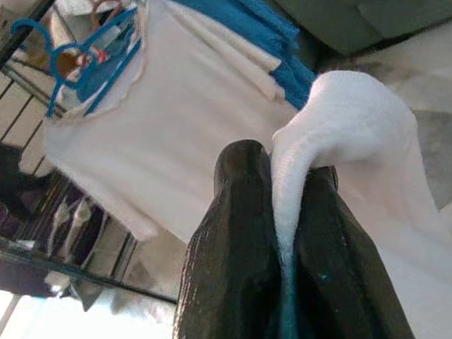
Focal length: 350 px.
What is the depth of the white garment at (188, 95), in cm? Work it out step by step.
Physical size: about 44.7 cm
Edge pixels: (99, 203), (238, 36)
Size in the image = sqrt((238 - 99)^2 + (203 - 36)^2) = 217 px
Distance from the camera = focal length * physical size / size in the image = 350 * 44.7 / 217 = 72.1 cm
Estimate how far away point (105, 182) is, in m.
0.72
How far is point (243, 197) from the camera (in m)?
0.07
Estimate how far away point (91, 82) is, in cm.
66.4
